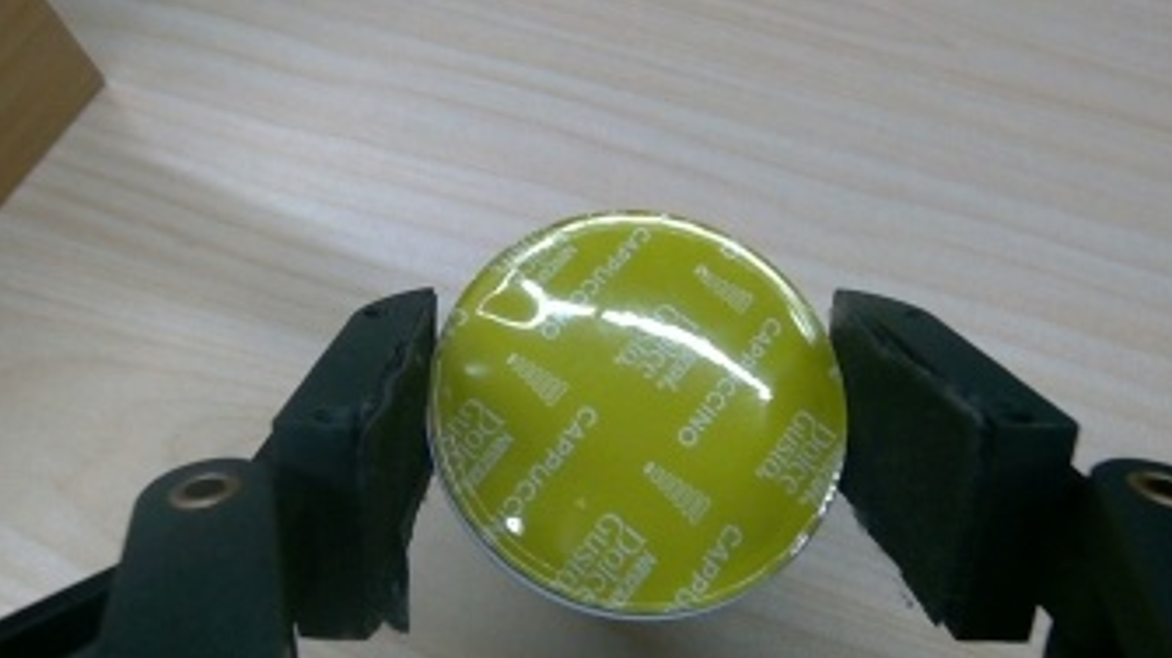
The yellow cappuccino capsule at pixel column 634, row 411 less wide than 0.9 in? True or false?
false
